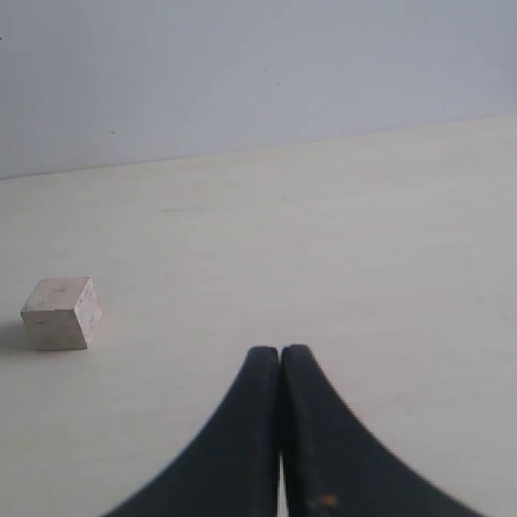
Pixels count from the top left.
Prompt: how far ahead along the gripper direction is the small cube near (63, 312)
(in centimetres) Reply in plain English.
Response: For the fingertips to be even with the small cube near (63, 312), the arm must advance 23.4 centimetres.

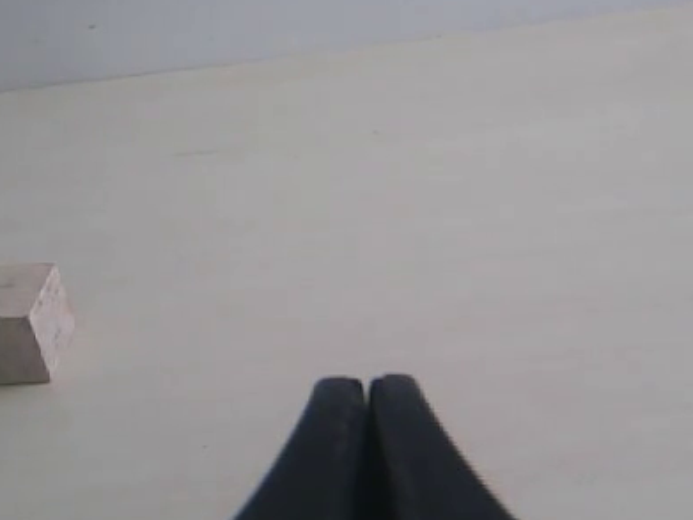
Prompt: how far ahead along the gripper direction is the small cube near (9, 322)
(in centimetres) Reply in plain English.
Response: For the fingertips to be even with the small cube near (9, 322), the arm must advance 23.3 centimetres.

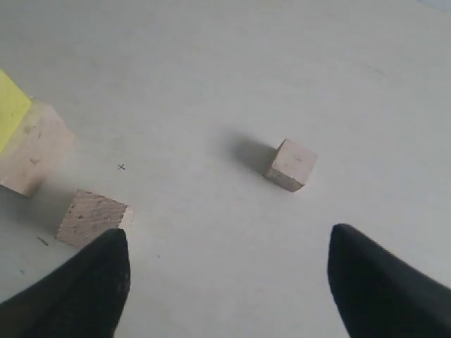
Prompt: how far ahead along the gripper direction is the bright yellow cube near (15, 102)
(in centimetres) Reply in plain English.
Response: For the fingertips to be even with the bright yellow cube near (15, 102), the arm must advance 18.6 centimetres.

